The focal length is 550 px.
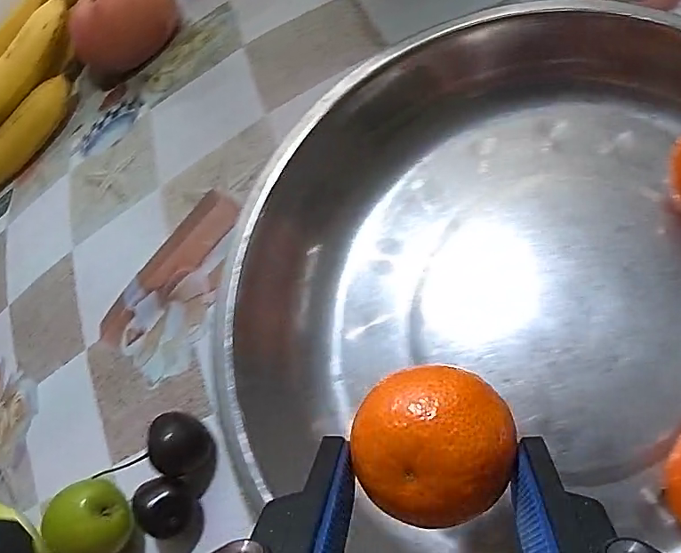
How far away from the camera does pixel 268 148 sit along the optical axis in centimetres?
24.7

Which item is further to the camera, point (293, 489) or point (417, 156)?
point (417, 156)

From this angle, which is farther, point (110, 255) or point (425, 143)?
point (110, 255)

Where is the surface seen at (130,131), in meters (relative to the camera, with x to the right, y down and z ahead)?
(-0.126, -0.086, 0.298)

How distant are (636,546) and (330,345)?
140mm

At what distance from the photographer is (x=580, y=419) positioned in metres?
0.158

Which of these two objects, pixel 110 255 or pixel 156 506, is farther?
pixel 110 255

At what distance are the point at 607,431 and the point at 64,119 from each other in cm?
38.1

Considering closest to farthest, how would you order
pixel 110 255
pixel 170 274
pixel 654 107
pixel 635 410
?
pixel 635 410, pixel 654 107, pixel 170 274, pixel 110 255

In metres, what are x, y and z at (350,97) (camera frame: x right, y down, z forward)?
(0.002, -0.068, 0.200)

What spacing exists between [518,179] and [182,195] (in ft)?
0.521

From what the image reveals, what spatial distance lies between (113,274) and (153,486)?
115mm

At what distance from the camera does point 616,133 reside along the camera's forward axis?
18.4 centimetres

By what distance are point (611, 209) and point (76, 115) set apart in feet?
1.113

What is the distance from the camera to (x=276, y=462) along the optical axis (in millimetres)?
169

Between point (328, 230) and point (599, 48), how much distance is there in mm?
127

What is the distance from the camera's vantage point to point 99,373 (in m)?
0.247

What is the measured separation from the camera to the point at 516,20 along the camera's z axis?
0.605 ft

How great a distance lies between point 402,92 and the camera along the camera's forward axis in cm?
20.3

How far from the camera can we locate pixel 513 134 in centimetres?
20.0

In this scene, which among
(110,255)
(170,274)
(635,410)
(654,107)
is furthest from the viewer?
(110,255)

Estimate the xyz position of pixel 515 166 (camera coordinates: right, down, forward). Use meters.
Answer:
(0.065, -0.042, 0.197)

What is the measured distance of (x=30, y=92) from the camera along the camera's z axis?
32.4 centimetres
